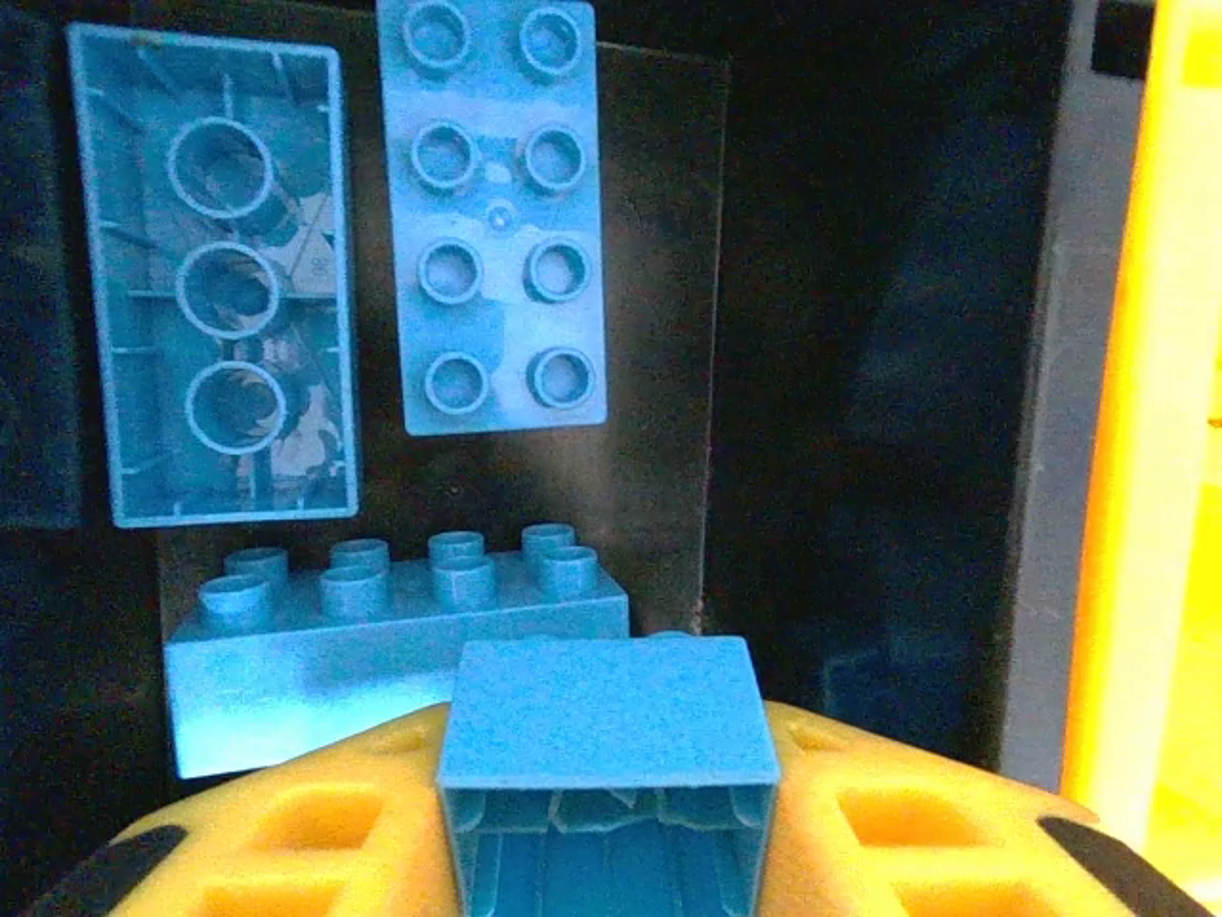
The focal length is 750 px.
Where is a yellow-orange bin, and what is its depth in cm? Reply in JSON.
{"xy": [1165, 480], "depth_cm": 7.4}
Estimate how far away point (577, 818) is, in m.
0.085
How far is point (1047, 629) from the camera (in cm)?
7.5
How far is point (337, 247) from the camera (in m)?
0.101
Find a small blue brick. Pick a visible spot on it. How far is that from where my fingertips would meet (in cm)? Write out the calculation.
Where the fingertips would meet: at (606, 744), depth ≈ 9.3 cm
Small blue brick: at (608, 717), depth ≈ 7.5 cm
Ahead = object depth − fingertip depth = 7.5 − 9.3 = -1.8 cm
Right of the fingertips ≈ 0.0 cm
Down from the fingertips ≈ -1.0 cm
Distance = √(ahead² + right² + down²) = √((-1.8)² + 0.0² + (-1.0)²) = 2.1 cm
